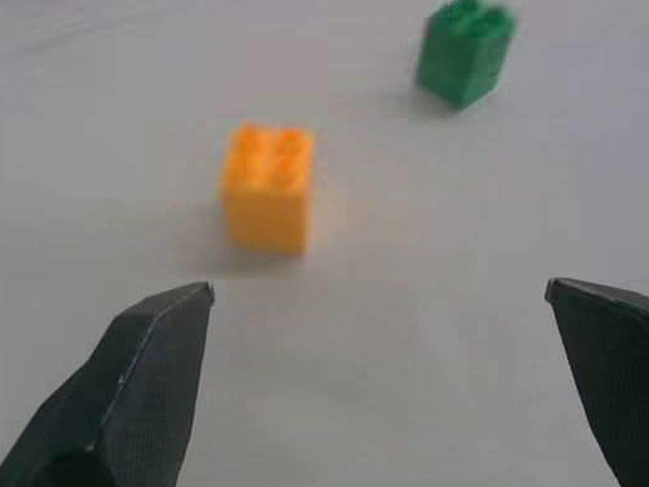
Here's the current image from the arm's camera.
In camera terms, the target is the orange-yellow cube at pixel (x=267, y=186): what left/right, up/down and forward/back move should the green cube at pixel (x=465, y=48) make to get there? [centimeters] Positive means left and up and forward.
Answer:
[7.8, -6.6, -4.9]
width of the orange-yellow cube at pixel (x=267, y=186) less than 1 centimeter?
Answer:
no
